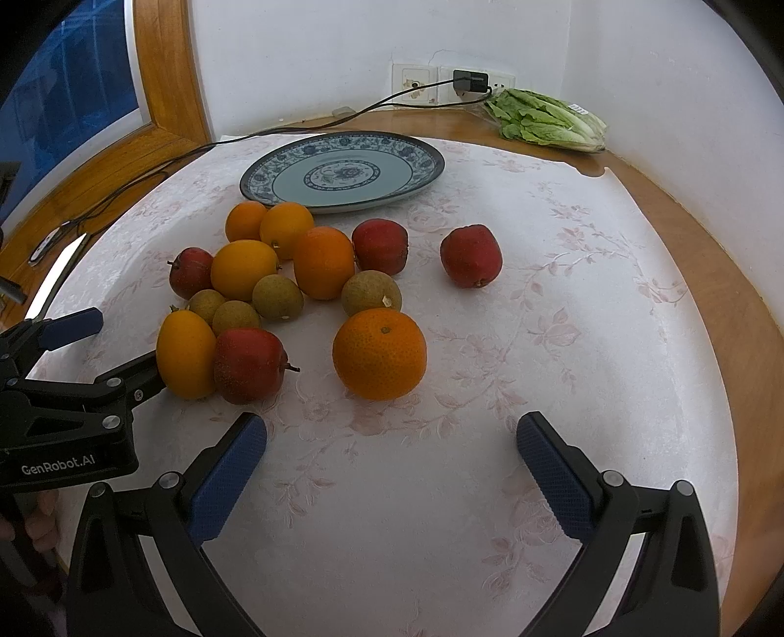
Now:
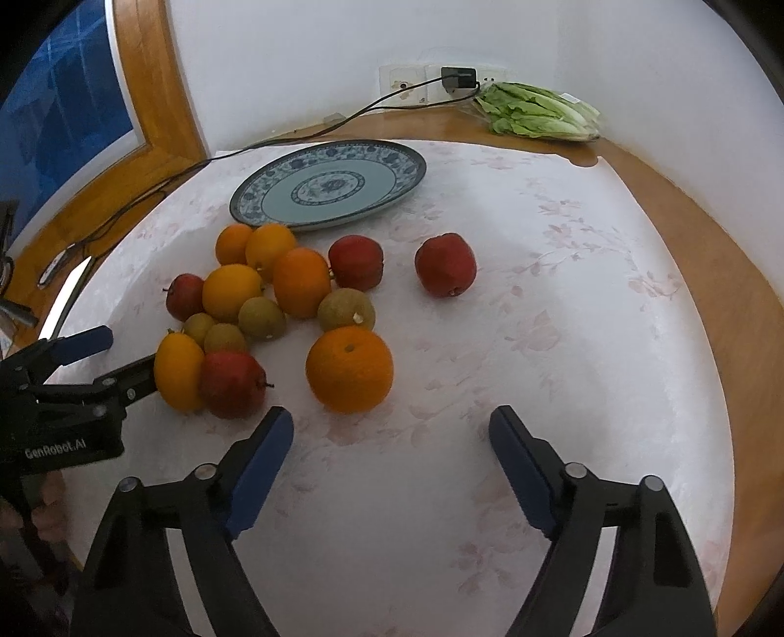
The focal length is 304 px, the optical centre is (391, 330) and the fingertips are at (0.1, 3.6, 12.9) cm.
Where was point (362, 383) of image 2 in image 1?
[398, 367]
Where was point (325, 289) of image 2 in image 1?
[349, 271]
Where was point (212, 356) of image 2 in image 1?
[228, 334]
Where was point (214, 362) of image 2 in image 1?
[230, 340]
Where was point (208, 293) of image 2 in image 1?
[217, 269]
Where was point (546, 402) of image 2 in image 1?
[568, 396]
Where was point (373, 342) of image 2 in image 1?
[408, 325]
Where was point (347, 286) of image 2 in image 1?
[373, 269]
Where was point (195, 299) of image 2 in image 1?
[202, 275]
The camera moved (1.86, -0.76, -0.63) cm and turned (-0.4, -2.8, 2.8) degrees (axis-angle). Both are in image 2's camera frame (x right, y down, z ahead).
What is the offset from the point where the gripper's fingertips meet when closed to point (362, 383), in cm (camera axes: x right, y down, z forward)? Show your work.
Match in image 1: (398, 367)
Lens distortion: small
With the camera's turn undone = (398, 367) rotated by (0.4, 2.8, -2.8) degrees = (415, 364)
Parallax in x = 415 - 362 = 53 px
Pixels from centre = 415 - 391 = 24 px
Depth = (focal length * move right - pixels from centre * move ahead) / parallax = (304 * 1.86 - 24 * (-0.63)) / 53 = (565.44 - (-15.12)) / 53 = 580.56 / 53 = 11.0 cm
Right of the camera = (x - centre x) * depth / focal length = (362 - 391) * 11.0 / 304 = -1.0 cm
Down from the camera = (y - centre y) * depth / focal length = (383 - 330) * 11.0 / 304 = 1.9 cm
From the fingertips = (right, down, depth) - fingertips = (-1.0, 1.9, 11.0) - (0.1, 3.6, 12.9) = (-1.1, -1.7, -1.9) cm
If I closed now, would that point be between the fingertips? no
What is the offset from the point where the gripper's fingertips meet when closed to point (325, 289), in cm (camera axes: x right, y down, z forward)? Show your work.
Match in image 1: (349, 271)
Lens distortion: small
With the camera's turn undone = (349, 271) rotated by (0.4, 2.8, -2.8) degrees = (361, 271)
Parallax in x = 361 - 325 = 36 px
Pixels from centre = 361 - 391 = -30 px
Depth = (focal length * move right - pixels from centre * move ahead) / parallax = (304 * 1.86 - (-30) * (-0.63)) / 36 = (565.44 - 18.9) / 36 = 546.54 / 36 = 15.2 cm
Right of the camera = (x - centre x) * depth / focal length = (325 - 391) * 15.2 / 304 = -3.3 cm
Down from the camera = (y - centre y) * depth / focal length = (289 - 330) * 15.2 / 304 = -2.0 cm
From the fingertips = (right, down, depth) - fingertips = (-3.3, -2.0, 15.2) - (0.1, 3.6, 12.9) = (-3.4, -5.6, 2.3) cm
If I closed now, would that point be between the fingertips? no
